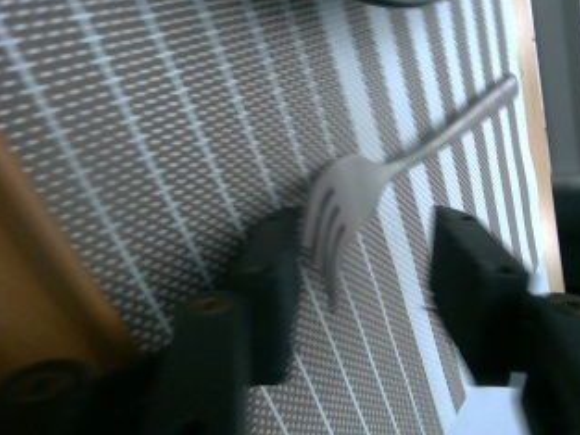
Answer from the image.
The spot at (412, 404) or the silver fork seen at (373, 180), which one's closer? Use a full sentence. Answer: Of the spot at (412, 404) and the silver fork seen at (373, 180), the one nearer the lens is the silver fork seen at (373, 180).
The spot at (369, 219) or the spot at (112, 86), which one's closer? Use a full sentence. Answer: Of the spot at (369, 219) and the spot at (112, 86), the one nearer the lens is the spot at (112, 86).
The spot at (406, 215) or the spot at (73, 197), which one's closer? Use a full sentence. Answer: Of the spot at (406, 215) and the spot at (73, 197), the one nearer the lens is the spot at (73, 197).
The spot at (117, 108) or the spot at (338, 197), which one's closer? Use a full sentence. Answer: Of the spot at (117, 108) and the spot at (338, 197), the one nearer the lens is the spot at (117, 108).
Give an estimate of the distance between the silver fork seen at (373, 180) and the spot at (369, 219). Use a full sentence. Answer: The actual distance between the silver fork seen at (373, 180) and the spot at (369, 219) is close to 1.2 cm.
The spot at (112, 86) to the spot at (73, 197), how far? Use a full sentence. Answer: In the real scene, the spot at (112, 86) and the spot at (73, 197) are separated by 2.1 cm, point to point.
